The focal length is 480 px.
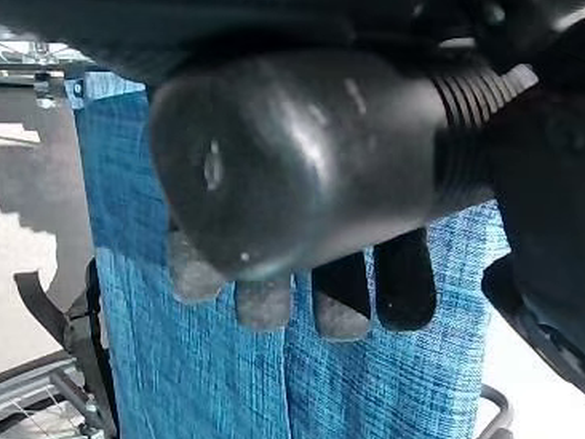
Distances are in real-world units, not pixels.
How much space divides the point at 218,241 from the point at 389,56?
0.123ft

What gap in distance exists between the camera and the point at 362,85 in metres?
0.07

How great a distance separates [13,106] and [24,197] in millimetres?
139

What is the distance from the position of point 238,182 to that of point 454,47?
0.04 metres

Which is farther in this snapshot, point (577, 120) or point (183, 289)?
point (183, 289)

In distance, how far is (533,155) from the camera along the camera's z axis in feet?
0.21

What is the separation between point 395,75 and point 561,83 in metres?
0.02

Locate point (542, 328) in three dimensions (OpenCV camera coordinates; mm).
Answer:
(45, 19, 84)

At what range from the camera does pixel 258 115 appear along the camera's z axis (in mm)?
64

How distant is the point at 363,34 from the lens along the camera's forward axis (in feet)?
0.22

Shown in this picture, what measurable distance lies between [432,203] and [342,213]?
0.067ft

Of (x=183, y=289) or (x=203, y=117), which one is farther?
(x=183, y=289)

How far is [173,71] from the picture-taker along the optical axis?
0.07m

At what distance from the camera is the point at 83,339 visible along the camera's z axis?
0.62m

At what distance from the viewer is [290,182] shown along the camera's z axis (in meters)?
0.06

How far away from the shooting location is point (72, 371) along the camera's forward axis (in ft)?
2.78

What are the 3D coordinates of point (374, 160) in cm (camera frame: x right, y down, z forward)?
(1.2, -0.8, 6.8)

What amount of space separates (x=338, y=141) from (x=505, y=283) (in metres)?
0.05

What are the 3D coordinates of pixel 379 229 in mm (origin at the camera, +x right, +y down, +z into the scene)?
(14, 1, 74)

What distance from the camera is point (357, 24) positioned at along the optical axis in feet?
0.21
